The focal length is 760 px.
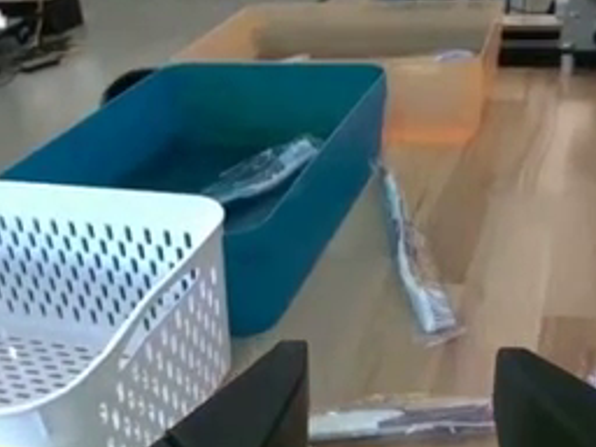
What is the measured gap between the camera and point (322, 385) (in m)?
0.357

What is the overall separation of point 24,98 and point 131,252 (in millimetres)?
3530

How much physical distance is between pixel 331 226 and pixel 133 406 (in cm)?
21.7

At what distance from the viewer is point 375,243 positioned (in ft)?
1.544

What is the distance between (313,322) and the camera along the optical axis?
40.5 cm

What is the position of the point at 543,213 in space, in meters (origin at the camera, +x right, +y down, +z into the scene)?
(0.158, -0.006, 0.477)

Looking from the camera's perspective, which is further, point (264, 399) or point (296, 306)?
point (296, 306)

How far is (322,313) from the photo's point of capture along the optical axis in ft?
1.347

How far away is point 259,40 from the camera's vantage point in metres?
0.786

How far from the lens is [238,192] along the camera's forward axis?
1.721 ft

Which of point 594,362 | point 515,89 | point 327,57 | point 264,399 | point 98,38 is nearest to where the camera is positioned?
point 264,399

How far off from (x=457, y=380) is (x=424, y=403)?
0.024 meters

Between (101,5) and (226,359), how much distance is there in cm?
518.3

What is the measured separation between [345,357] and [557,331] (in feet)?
0.352

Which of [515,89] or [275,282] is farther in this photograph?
[515,89]

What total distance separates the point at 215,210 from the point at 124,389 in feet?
0.324

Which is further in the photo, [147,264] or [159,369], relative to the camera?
[147,264]

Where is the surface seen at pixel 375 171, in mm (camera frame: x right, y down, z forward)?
(58, -38, 553)

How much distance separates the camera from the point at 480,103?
588 mm

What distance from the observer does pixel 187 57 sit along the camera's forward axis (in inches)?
25.67

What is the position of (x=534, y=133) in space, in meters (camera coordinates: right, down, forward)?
(0.186, -0.070, 0.587)

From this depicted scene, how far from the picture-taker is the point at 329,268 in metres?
0.449

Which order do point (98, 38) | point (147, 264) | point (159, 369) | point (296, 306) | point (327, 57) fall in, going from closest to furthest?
point (159, 369) → point (147, 264) → point (296, 306) → point (327, 57) → point (98, 38)
